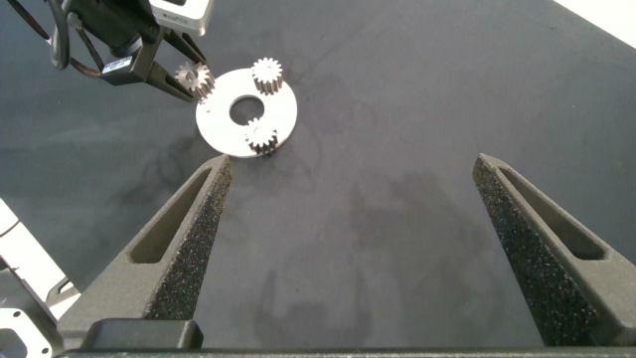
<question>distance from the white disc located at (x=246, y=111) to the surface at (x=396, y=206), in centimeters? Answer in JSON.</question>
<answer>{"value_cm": 24.0}</answer>
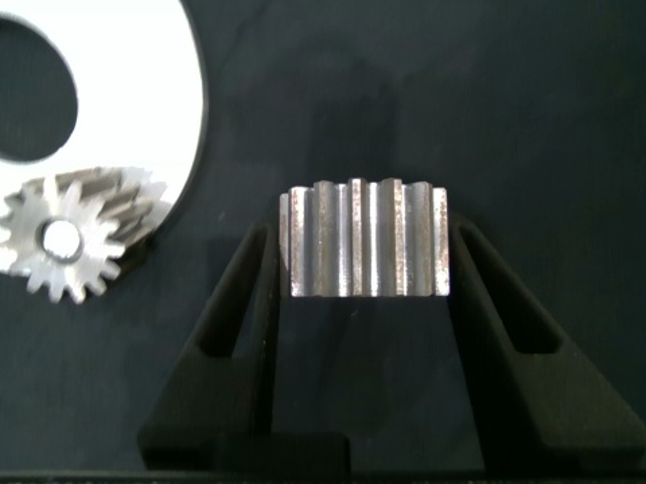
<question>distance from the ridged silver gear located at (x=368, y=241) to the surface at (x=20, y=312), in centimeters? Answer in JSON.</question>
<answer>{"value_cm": 16.5}</answer>
